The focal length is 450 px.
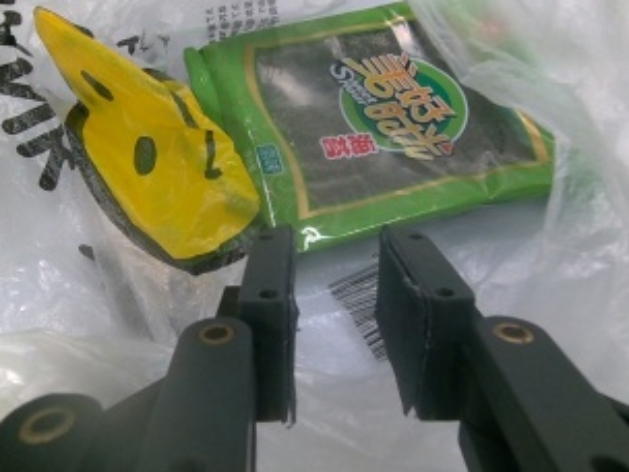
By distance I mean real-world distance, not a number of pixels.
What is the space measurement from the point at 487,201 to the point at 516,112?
4.7 cm

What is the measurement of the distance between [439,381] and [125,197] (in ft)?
0.40

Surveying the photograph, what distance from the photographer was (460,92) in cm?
18.2

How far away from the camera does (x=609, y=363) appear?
150mm

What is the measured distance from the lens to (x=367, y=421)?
14.6 centimetres

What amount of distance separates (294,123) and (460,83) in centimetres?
7.1

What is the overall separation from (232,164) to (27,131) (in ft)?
0.35

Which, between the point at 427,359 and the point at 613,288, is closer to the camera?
the point at 427,359

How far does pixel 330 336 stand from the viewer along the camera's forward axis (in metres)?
0.15

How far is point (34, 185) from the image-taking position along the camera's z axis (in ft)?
0.58

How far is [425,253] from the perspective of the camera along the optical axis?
8.6 cm

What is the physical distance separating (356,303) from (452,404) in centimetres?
8.4

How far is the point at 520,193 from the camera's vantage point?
6.33 inches

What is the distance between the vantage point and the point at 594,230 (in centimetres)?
17.3

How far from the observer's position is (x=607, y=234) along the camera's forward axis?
17.3cm

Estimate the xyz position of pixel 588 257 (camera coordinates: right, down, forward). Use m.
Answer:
(0.101, 0.008, 0.170)

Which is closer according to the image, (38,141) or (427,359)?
(427,359)

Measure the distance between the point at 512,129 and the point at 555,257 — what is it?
51 mm

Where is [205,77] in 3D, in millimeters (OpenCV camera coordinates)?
(-44, -64, 180)

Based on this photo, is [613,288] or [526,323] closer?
[526,323]

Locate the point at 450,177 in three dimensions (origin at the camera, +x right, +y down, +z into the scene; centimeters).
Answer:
(4.8, -2.1, 16.1)
